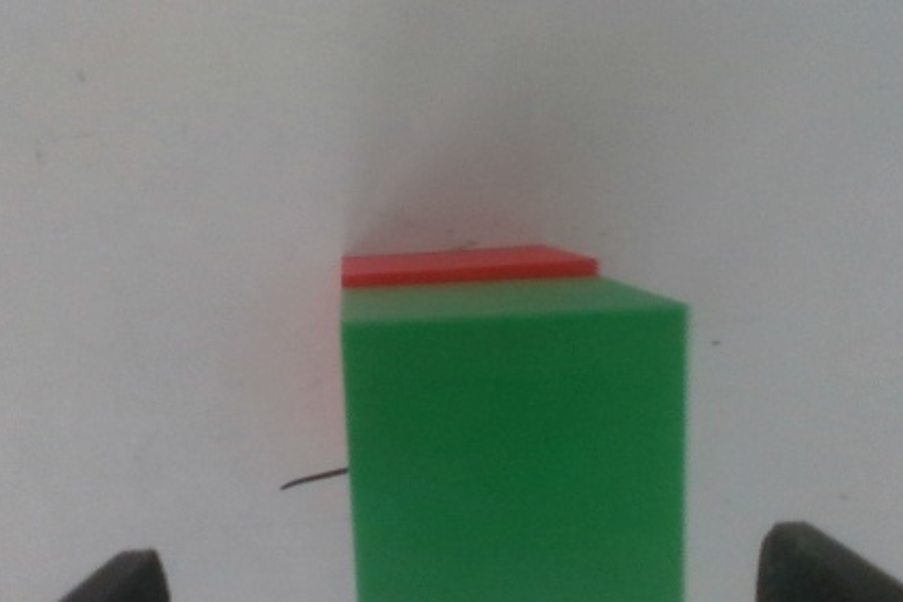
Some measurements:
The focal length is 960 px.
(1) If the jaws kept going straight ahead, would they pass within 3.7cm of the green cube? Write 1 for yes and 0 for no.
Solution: 1
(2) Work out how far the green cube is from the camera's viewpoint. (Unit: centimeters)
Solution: 13.9cm
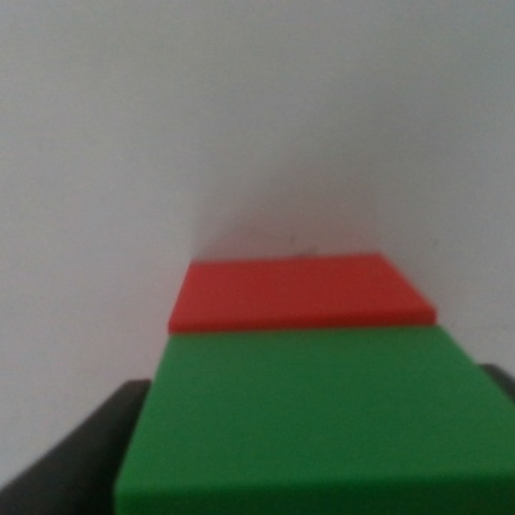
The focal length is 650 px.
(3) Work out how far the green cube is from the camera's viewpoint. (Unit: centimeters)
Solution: 9.0cm
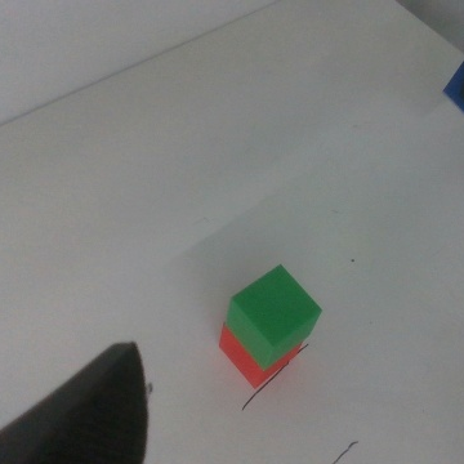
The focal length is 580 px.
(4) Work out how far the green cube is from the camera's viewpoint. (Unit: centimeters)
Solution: 43.7cm
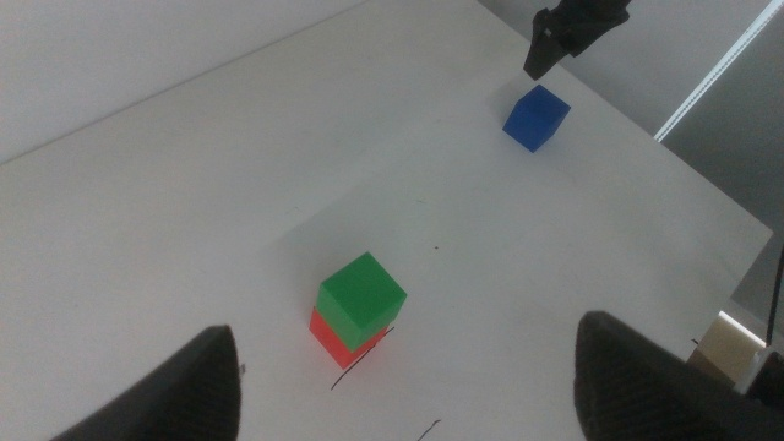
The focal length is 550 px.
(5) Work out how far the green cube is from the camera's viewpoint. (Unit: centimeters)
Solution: 43.8cm
